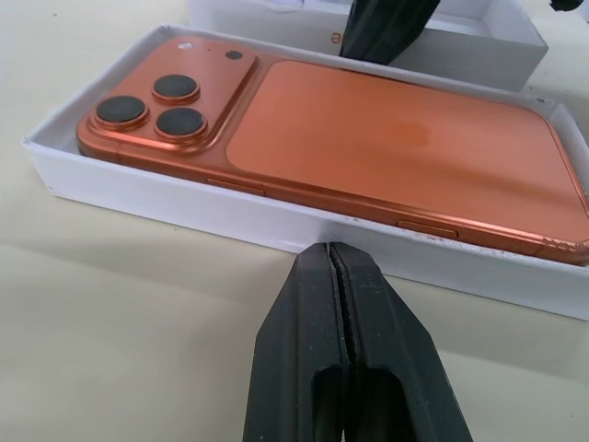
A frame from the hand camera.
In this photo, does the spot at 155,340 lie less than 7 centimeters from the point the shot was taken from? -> no
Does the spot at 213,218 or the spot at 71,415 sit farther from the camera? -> the spot at 213,218
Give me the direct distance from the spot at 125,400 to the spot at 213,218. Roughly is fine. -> 5 centimeters
